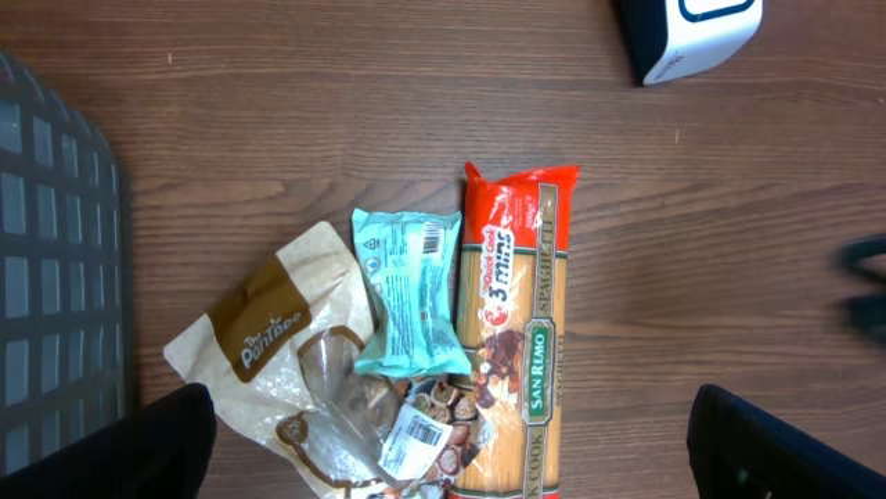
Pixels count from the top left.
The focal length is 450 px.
<question>Does the beige pouch lie left or right of the jaws? Reply in plain English.</question>
<answer>Confirmed: left.</answer>
<question>What lateral offset separates the printed barcode seen at column 422, row 431 from the gripper's fingertips? Reply in plain English.</question>
<answer>About 1.5 centimeters to the left.</answer>
<question>Side offset from my fingertips to the teal packet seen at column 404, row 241? Reply in plain English.</question>
<answer>Best guess: 3.0 centimeters to the left.</answer>
<question>For alignment with the printed barcode seen at column 422, row 431, how much vertical motion in the tool frame does the gripper need? Reply in plain English.</question>
<answer>17.5 centimeters down relative to the gripper axis.</answer>
